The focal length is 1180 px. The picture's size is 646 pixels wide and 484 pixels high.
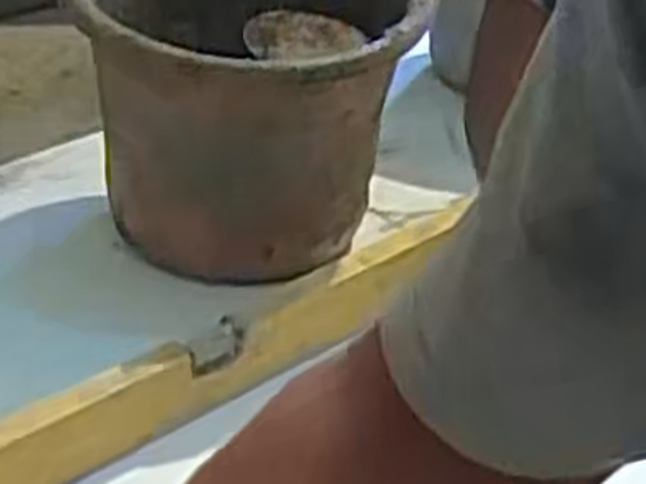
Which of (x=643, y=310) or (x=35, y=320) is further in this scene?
(x=35, y=320)

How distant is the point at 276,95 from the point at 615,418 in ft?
1.498

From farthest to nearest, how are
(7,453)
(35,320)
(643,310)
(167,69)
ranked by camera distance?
(35,320) > (167,69) > (7,453) > (643,310)

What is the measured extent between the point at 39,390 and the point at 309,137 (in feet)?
0.802

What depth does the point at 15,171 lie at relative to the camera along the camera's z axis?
1.010 m

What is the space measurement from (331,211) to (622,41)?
0.585m

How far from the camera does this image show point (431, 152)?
1.077 meters

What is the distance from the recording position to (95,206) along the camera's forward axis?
37.11 inches

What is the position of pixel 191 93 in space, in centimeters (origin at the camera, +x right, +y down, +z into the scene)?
(-7.9, -8.9, 71.3)

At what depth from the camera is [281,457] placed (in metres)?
0.350

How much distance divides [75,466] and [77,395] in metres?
0.041

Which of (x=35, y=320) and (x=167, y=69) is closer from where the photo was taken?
(x=167, y=69)

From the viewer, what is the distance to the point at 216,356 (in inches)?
28.52

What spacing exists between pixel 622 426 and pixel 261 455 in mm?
105

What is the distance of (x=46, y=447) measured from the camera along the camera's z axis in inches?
25.31

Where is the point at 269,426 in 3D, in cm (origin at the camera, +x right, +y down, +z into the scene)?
(-1.6, 5.5, 35.5)

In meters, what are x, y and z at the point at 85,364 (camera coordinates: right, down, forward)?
(-0.164, 0.085, 0.805)

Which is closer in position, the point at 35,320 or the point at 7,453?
the point at 7,453

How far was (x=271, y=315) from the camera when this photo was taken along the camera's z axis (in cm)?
74.2

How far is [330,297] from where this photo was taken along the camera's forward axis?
76.9 centimetres

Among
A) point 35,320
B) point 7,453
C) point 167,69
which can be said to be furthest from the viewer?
point 35,320

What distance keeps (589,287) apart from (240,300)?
23.19 inches

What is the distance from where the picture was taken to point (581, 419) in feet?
0.997
